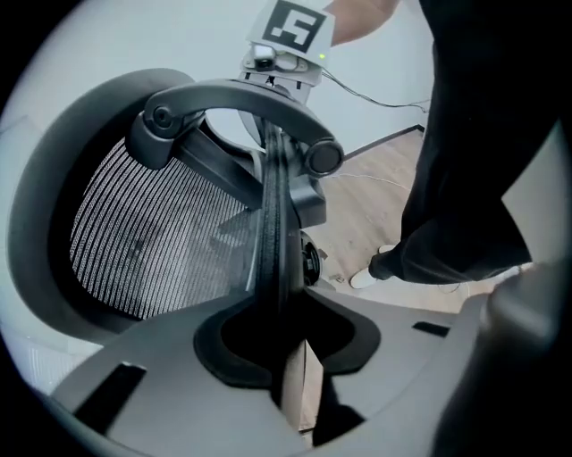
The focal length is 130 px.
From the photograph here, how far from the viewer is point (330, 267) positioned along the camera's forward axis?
977mm

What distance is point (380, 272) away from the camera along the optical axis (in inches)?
26.52

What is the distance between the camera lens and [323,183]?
136.0cm
